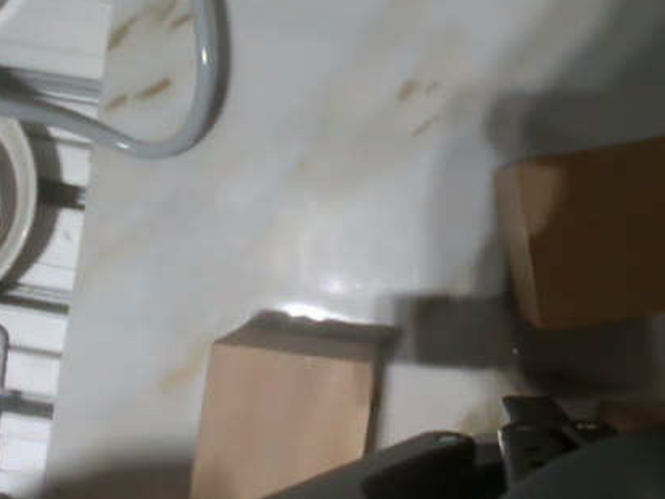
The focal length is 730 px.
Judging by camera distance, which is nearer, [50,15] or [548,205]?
[548,205]

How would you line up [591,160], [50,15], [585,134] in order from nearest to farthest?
[591,160] < [585,134] < [50,15]

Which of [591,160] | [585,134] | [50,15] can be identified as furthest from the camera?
[50,15]

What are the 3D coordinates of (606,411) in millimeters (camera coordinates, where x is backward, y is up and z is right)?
(-298, -68, 115)

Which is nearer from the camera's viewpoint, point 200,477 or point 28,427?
point 200,477

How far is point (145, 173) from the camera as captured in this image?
32.1 cm

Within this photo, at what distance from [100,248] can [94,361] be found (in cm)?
4.8

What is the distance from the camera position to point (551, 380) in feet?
1.006

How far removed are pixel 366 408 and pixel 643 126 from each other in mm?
168

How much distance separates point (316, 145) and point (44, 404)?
161 mm

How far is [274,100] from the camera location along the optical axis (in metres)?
0.315

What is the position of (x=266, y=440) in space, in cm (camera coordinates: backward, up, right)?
(-26.0, -6.7, -2.3)

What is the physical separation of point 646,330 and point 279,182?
0.170 m

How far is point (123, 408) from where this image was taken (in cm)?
32.4

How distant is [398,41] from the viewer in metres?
0.310

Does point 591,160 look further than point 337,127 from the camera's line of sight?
No

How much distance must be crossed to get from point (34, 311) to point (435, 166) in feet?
0.600

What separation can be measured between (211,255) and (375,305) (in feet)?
0.242

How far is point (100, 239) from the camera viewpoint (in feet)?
1.062

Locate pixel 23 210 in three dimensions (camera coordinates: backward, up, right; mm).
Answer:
(-310, 16, -124)

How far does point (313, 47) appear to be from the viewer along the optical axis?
31.3 centimetres

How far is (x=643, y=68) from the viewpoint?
0.301 m

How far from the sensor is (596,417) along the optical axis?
304 millimetres
